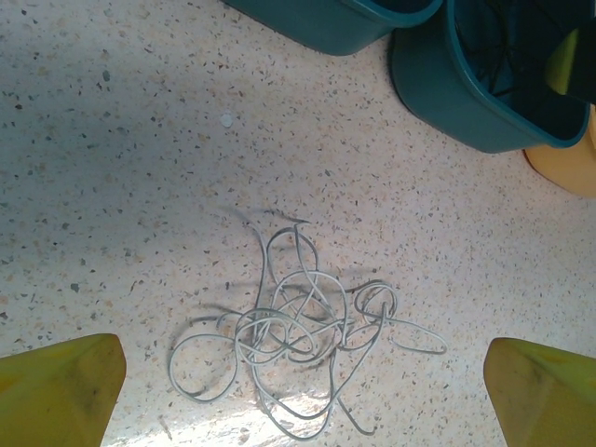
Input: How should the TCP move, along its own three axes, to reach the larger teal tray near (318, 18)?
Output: right: 7 mm, up: 83 mm, forward: 161 mm
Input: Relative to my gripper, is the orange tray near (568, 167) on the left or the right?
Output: right
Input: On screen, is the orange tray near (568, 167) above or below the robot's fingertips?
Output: above
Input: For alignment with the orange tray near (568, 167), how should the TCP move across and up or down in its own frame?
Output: right: 236 mm, down: 28 mm
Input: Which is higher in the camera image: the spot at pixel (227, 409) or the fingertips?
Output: the fingertips
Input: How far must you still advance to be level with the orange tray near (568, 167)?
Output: 245 mm
